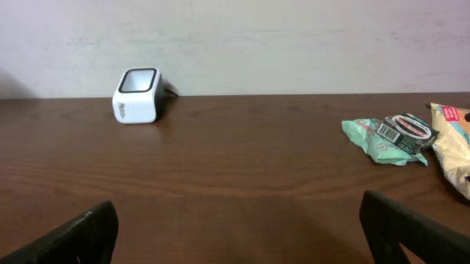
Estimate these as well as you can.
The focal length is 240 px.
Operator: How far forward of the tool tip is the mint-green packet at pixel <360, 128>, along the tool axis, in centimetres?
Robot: 29.7
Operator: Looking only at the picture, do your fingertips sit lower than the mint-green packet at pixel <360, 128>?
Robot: yes
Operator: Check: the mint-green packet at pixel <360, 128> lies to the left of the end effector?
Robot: no
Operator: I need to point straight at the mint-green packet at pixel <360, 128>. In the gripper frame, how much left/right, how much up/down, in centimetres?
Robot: right 21.3, then down 9.2
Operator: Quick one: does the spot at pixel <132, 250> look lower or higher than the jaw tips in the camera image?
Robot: lower
